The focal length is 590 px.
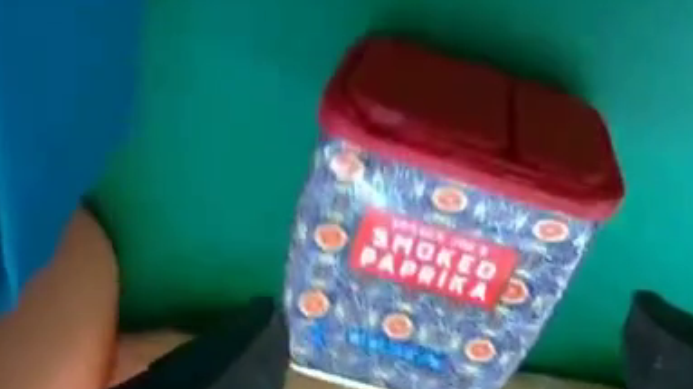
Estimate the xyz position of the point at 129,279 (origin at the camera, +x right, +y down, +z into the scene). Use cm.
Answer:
(-8.4, 3.4, 23.6)

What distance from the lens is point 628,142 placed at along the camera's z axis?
0.514 feet

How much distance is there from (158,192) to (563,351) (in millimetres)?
155

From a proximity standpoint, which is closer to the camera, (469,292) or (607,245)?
(469,292)

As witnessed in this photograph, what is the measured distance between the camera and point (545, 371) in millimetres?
214

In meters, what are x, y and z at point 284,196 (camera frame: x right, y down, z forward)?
(-0.020, 0.001, 0.196)

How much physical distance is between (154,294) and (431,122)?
163 mm

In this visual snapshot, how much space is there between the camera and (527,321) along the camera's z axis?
0.126 metres

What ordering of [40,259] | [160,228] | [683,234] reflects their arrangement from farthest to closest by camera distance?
[160,228] → [683,234] → [40,259]

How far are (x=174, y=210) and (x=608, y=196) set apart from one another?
5.88 inches

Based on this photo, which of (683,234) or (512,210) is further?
(683,234)

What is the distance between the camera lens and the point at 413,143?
11.0 cm

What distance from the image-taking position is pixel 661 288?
182mm

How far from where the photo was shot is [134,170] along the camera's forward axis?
20.4cm

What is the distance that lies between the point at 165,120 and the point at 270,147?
3.4cm

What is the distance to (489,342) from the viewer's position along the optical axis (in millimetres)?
130

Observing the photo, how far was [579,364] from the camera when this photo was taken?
20.9 centimetres

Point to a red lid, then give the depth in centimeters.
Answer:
(440, 109), 12.0 centimeters
